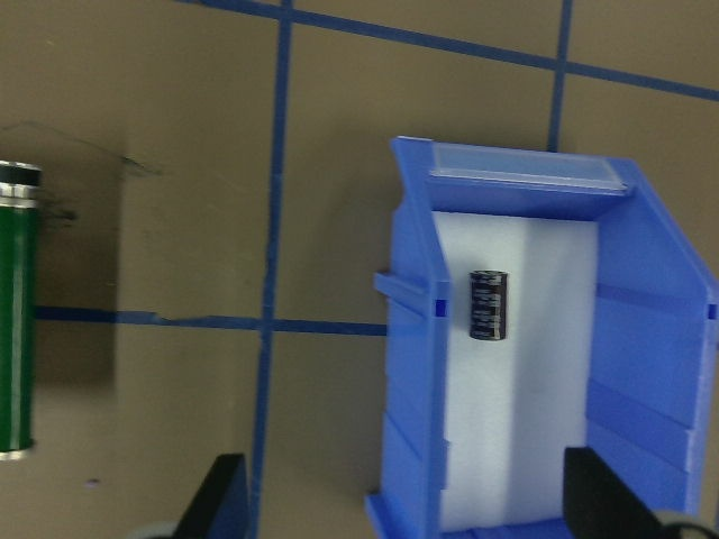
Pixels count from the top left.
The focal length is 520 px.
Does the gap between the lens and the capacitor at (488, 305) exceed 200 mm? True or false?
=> True
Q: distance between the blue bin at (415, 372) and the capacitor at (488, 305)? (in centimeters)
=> 10.7 cm
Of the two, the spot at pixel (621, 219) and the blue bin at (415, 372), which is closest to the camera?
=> The blue bin at (415, 372)
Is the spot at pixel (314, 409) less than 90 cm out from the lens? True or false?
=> True
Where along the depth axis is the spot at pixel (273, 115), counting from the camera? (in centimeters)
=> 39.1 cm
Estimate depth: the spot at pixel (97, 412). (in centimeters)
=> 38.5 cm
